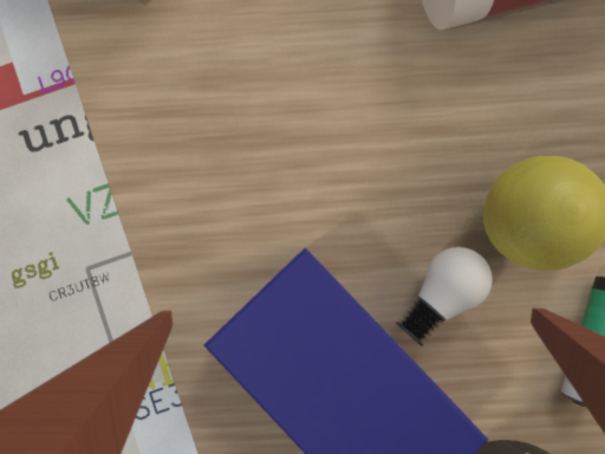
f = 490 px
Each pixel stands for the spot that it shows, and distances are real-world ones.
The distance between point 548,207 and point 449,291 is 5 centimetres.
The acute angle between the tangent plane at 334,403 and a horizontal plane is 0°.
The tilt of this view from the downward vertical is 2°.
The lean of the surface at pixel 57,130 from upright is 90°.
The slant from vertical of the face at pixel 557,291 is 90°.
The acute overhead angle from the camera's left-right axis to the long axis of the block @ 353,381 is 46°.
